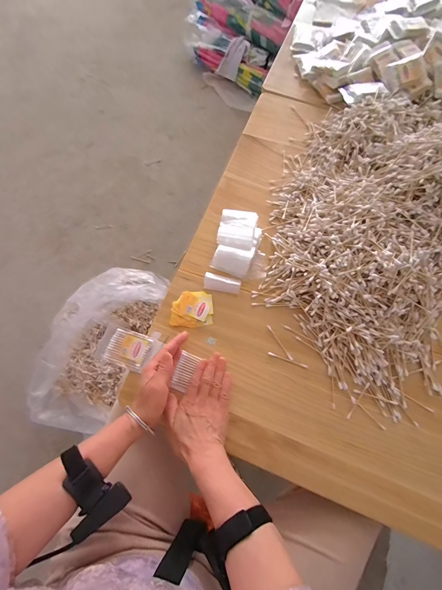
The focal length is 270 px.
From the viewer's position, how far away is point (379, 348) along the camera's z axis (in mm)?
440

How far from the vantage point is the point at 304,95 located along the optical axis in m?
0.652

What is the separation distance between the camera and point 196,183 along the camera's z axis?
1.144 m

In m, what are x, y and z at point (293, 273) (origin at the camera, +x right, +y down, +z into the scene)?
(0.128, -0.039, 0.480)

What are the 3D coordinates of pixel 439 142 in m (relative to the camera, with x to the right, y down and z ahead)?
(0.373, -0.259, 0.461)

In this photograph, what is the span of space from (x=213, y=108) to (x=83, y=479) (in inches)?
57.74

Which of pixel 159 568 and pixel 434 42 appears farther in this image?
pixel 434 42

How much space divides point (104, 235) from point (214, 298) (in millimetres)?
765

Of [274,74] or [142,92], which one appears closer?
[274,74]

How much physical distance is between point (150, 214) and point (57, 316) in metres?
0.502

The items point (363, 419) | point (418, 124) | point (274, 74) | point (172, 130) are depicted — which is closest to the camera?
point (363, 419)

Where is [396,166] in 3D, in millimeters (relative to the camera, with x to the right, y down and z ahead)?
(312, -228, 482)

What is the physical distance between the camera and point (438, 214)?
474mm

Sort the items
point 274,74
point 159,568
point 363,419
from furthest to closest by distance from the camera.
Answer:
point 274,74, point 363,419, point 159,568

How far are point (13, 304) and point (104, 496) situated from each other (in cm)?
100.9

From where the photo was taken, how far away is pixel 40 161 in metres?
1.193

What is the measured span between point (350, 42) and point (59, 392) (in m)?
1.187

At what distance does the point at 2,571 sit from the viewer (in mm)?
252

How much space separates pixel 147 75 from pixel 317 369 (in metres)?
1.563

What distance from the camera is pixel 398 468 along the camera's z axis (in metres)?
0.402

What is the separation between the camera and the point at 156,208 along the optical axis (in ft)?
3.549

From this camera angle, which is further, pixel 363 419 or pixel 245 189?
pixel 245 189

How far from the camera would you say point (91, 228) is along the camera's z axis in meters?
1.075
